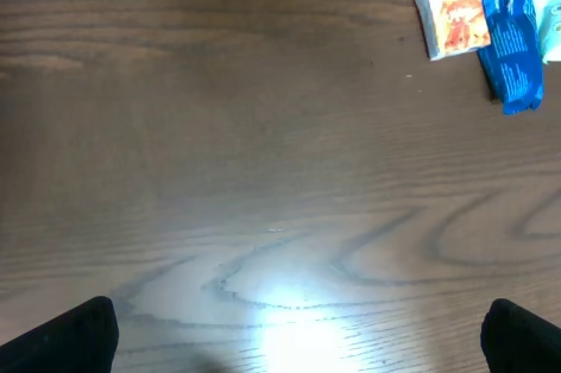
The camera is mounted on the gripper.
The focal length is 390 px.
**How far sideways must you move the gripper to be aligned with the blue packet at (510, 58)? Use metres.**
0.203 metres to the right, approximately.

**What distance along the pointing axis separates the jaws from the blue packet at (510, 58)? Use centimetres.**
30.9 centimetres forward.

